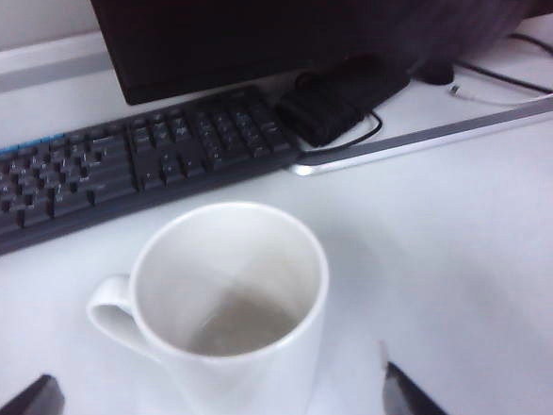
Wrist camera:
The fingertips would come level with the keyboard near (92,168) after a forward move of 11.9 in.
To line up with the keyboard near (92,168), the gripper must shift left.
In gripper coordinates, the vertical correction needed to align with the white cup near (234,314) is 4.4 in down.
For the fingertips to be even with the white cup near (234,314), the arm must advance 5.6 in.
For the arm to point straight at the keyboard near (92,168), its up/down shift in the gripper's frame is 3.1 in down.
